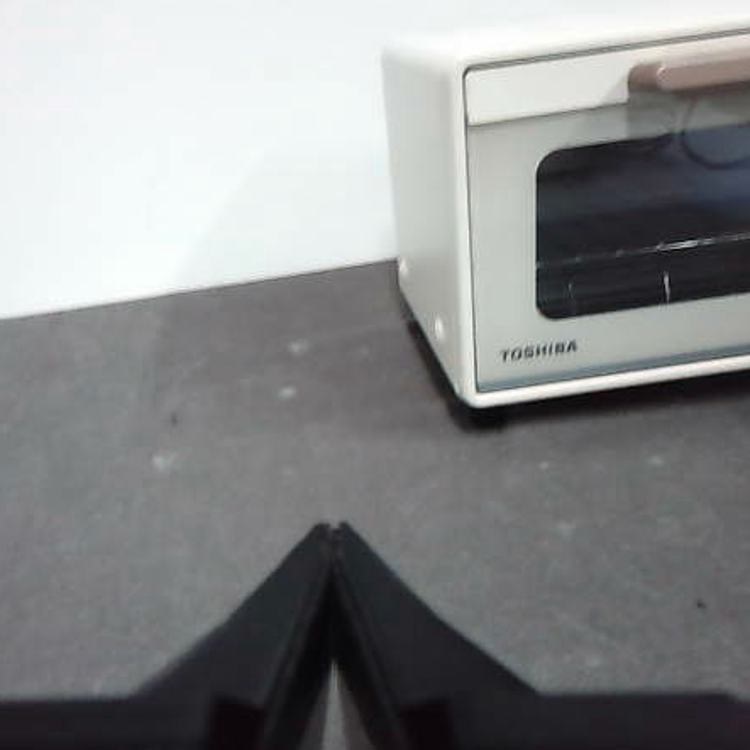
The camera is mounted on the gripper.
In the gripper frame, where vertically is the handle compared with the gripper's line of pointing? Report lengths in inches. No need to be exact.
Move 3 inches up.
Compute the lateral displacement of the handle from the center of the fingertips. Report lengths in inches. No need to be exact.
Just about 7 inches right.
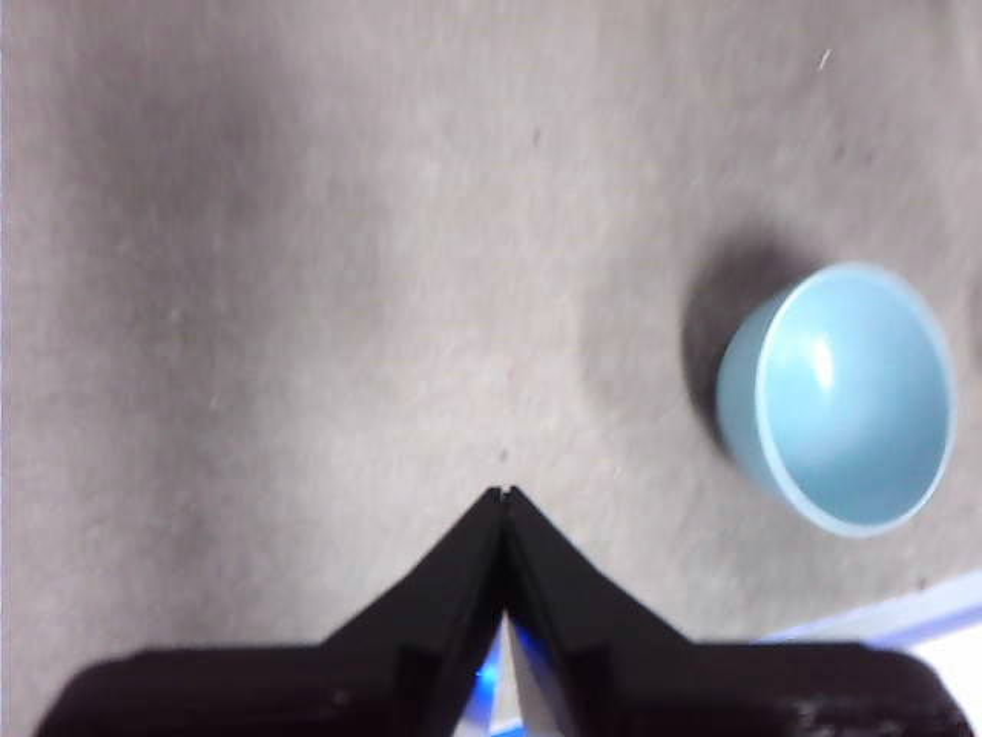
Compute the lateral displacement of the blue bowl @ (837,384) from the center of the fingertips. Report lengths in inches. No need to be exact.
Just about 7 inches right.
